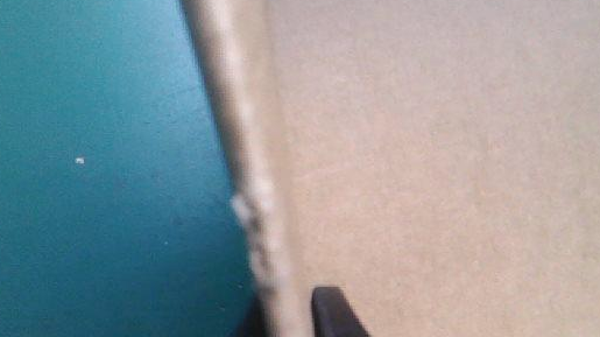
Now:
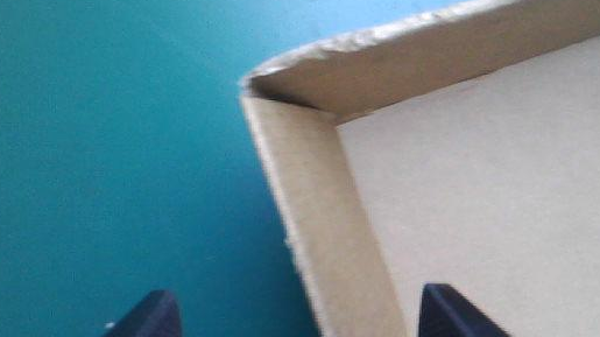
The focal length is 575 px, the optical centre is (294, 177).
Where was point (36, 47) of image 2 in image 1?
out of view
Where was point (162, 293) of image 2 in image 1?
on the gripper
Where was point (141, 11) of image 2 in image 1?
out of view
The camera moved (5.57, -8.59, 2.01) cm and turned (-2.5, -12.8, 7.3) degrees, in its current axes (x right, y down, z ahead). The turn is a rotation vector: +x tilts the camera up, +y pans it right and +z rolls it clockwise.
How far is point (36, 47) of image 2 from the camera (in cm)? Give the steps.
In image 1: out of view, so can't triangulate
Depth ≈ 28.4 cm
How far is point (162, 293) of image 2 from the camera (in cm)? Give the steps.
In image 1: it moves with the camera, so can't triangulate
Depth ≈ 11.4 cm
